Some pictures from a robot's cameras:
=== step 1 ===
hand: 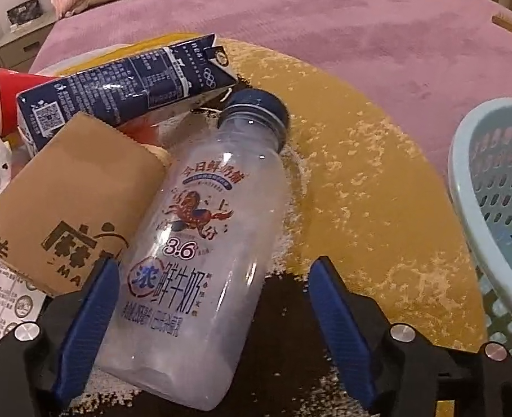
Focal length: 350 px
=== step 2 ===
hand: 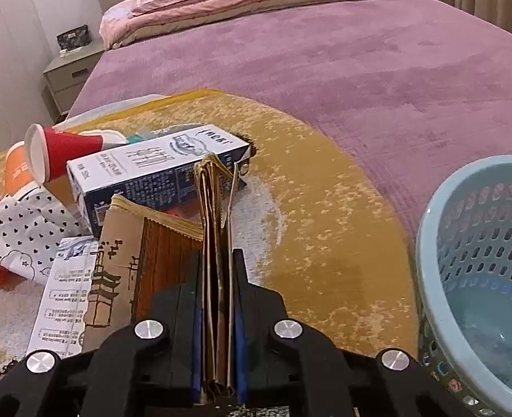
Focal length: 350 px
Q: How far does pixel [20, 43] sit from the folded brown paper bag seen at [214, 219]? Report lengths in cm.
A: 218.4 cm
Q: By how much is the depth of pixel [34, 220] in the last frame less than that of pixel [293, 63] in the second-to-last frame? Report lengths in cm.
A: 4.4 cm
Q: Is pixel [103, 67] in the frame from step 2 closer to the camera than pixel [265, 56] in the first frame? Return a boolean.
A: false
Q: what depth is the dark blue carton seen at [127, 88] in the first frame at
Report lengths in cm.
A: 15.5 cm
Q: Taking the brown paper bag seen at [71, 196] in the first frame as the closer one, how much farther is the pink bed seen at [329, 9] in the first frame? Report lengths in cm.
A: 70.8 cm
